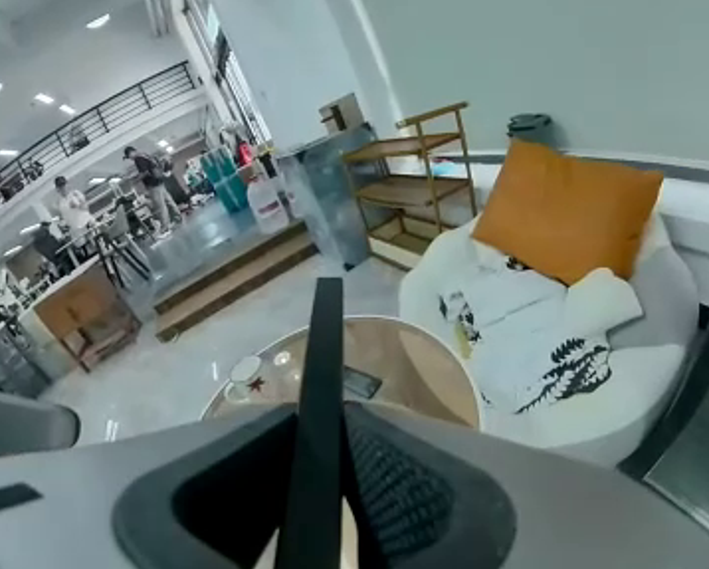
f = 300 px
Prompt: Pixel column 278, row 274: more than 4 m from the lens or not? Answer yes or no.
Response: no

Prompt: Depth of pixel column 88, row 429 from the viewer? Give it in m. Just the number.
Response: 1.38

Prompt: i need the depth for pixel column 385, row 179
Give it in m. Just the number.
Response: 1.72

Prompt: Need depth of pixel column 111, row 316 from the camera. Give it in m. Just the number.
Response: 2.11

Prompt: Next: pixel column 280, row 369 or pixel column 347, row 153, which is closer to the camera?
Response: pixel column 280, row 369

